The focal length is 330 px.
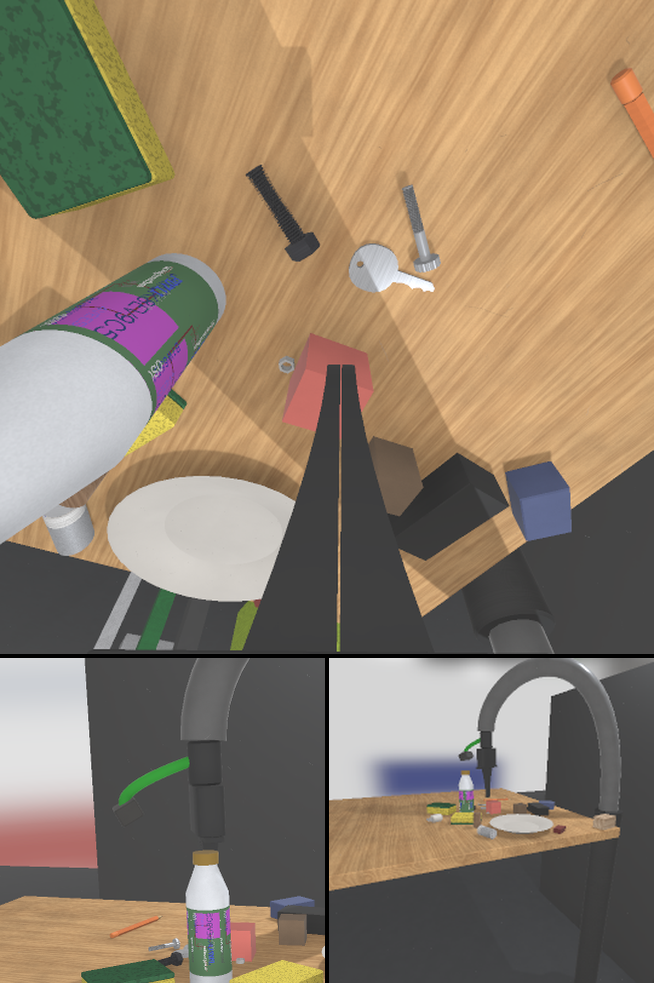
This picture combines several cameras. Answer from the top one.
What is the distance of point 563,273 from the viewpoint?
0.190m

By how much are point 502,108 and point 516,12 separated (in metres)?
0.034

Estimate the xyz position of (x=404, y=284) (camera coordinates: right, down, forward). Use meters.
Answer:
(0.047, -0.026, 0.195)

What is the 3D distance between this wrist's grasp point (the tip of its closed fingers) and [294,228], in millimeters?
77

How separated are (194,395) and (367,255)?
0.155m

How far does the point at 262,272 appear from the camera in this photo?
0.636 feet

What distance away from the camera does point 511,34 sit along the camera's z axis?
141mm

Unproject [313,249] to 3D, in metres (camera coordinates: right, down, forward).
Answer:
(-0.007, -0.041, 0.173)

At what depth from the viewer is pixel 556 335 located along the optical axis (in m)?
0.210

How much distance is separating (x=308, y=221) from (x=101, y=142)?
0.306 ft

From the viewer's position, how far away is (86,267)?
195 millimetres

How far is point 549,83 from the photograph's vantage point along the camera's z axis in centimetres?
14.9

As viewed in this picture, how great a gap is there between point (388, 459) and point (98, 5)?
286mm

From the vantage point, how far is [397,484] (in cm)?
22.6

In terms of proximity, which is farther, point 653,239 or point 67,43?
point 653,239

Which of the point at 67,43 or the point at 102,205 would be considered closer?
the point at 67,43

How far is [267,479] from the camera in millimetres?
277

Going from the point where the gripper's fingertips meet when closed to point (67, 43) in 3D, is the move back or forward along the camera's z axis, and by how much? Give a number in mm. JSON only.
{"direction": "back", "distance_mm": 39}

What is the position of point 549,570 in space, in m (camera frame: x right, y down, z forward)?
(0.393, 0.431, 0.565)

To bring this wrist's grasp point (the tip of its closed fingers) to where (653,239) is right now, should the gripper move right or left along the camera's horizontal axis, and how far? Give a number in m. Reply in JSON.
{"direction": "right", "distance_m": 0.179}

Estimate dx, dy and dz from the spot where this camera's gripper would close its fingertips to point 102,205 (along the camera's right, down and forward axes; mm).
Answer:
(-125, -86, 16)

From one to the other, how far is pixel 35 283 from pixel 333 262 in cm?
17.4

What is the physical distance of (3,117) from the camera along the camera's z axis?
0.136 meters

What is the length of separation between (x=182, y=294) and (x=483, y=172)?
16.2 cm
